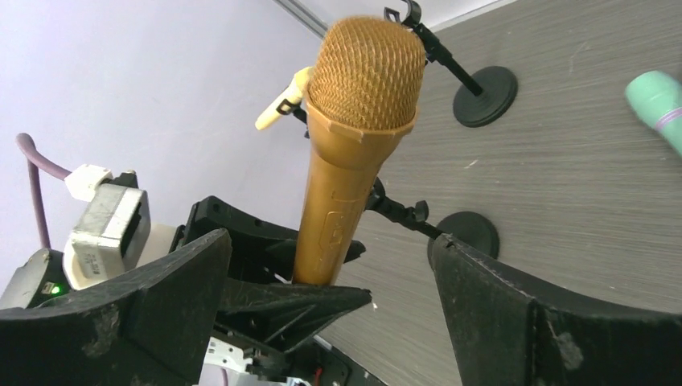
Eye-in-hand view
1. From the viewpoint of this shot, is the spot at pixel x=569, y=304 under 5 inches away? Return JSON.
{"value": true}
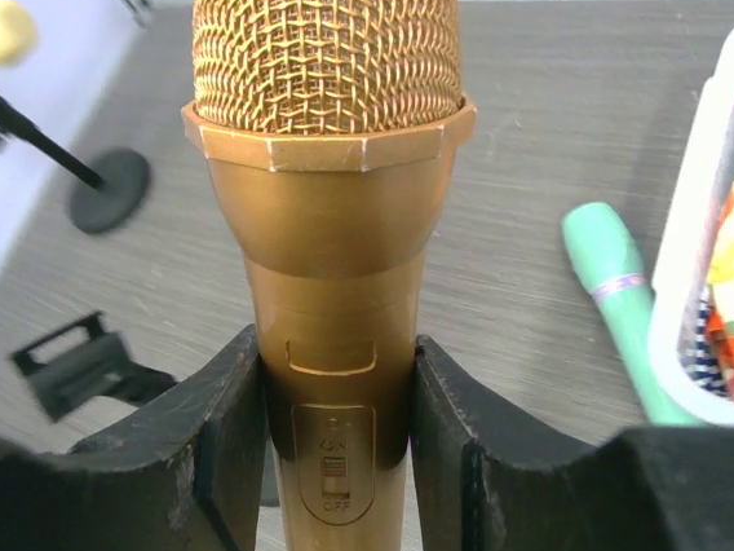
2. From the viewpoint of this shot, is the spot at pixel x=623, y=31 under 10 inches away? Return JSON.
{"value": false}
